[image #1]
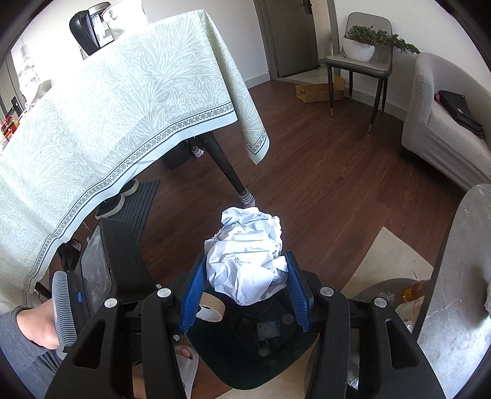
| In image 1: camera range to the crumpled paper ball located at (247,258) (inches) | 3.9 |
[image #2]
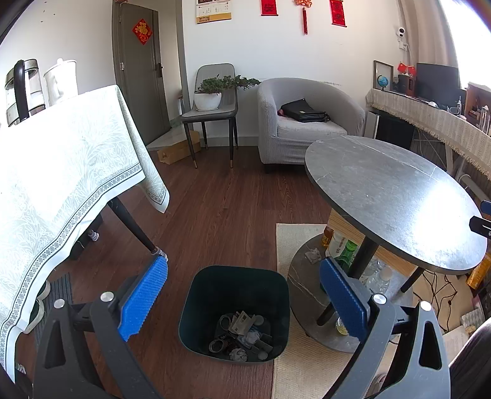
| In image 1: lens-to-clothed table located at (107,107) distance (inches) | 9.5 |
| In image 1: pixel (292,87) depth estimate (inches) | 61.9 |
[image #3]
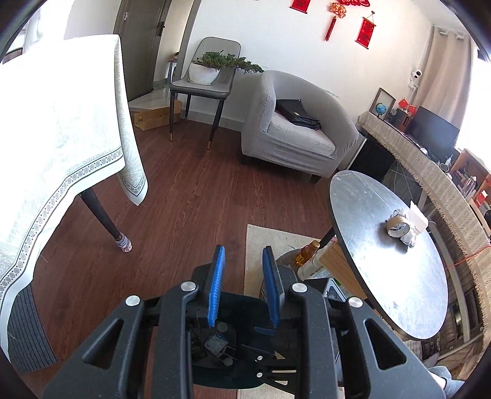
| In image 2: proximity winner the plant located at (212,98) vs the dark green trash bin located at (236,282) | dark green trash bin |
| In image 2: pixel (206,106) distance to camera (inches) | 52.8 |
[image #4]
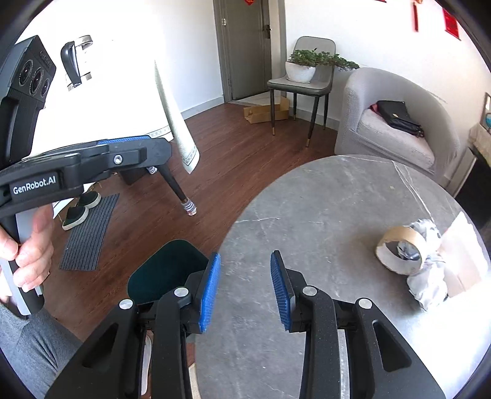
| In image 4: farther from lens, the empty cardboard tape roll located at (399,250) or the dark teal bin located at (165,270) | dark teal bin |
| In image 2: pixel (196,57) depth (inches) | 54.5 |
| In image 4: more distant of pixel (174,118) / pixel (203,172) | pixel (203,172) |
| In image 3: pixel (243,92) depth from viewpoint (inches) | 55.7 |
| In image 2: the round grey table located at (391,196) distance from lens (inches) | 9.9 |
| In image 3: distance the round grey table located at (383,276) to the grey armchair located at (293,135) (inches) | 39.0 |
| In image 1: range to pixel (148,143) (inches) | 13.5 |
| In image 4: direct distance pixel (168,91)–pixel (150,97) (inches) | 2.3 |
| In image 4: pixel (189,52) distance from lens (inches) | 55.3 |
